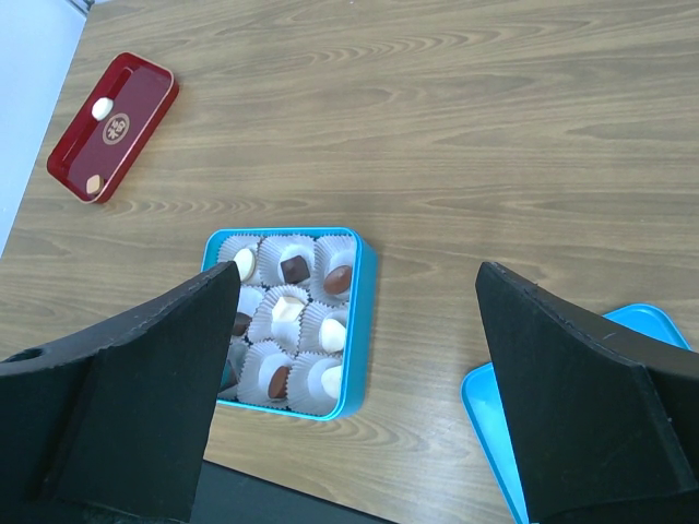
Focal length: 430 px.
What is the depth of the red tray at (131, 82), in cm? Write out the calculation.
Actual span ~ 24.4 cm
Edges: (70, 191), (154, 63)
Apparent span = sqrt((154 - 70)**2 + (191 - 63)**2) = 153 px
Distance from the camera = focal length * actual span / apparent span = 430 * 24.4 / 153 = 68.6 cm
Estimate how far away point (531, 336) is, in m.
0.107
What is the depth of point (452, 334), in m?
0.418
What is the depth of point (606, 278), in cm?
38.3
